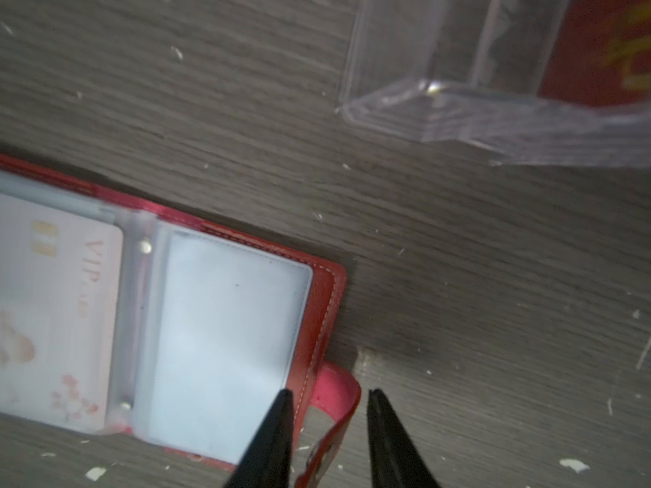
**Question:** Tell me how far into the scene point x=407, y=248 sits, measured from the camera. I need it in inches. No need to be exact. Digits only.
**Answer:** 4

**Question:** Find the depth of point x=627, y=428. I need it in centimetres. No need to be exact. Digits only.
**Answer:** 11

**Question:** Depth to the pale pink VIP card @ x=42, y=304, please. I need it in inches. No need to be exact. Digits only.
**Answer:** 4

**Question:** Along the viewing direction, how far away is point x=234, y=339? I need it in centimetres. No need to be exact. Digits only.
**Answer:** 11

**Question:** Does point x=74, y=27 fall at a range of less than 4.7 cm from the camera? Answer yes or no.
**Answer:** No

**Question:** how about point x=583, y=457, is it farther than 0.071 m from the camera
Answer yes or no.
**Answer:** Yes

